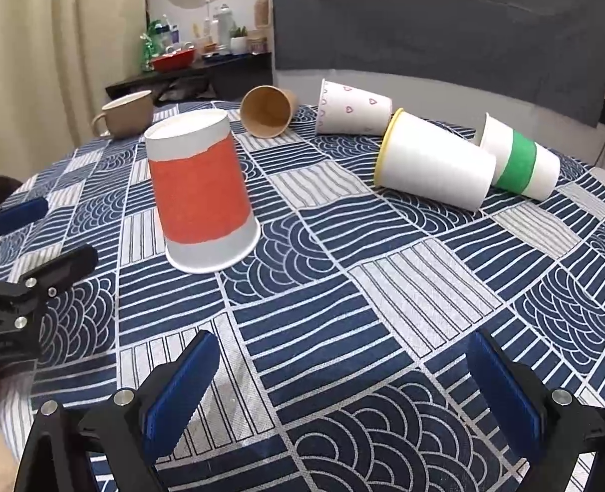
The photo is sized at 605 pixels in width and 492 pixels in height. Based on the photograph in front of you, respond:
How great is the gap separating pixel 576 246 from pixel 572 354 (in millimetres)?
130

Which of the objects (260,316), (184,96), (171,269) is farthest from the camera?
(184,96)

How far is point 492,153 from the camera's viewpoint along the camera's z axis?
9.12 inches

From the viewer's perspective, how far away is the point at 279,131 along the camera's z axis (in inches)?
15.14

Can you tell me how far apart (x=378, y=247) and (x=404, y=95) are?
0.87 meters

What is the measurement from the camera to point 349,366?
0.462 ft

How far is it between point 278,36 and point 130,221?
1.00m

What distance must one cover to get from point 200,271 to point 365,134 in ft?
0.94

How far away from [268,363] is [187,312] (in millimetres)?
61

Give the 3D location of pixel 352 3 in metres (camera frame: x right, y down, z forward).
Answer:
(0.133, -0.780, 0.755)

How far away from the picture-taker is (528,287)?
6.56 inches

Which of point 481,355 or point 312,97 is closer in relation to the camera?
point 481,355

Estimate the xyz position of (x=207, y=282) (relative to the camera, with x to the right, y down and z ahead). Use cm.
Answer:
(-6.1, 2.3, 19.1)

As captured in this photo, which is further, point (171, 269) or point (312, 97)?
point (312, 97)

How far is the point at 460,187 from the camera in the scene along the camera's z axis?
0.703ft

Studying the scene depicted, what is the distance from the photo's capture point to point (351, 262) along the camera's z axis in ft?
0.65

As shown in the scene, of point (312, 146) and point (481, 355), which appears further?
point (312, 146)

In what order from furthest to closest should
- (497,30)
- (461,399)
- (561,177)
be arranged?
(497,30) > (561,177) > (461,399)

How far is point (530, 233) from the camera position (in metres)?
0.21

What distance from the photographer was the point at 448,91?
0.80 meters

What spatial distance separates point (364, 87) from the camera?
92.1 cm

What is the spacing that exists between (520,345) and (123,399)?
0.19m

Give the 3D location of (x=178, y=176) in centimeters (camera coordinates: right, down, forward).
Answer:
(-7.1, -3.9, 16.2)
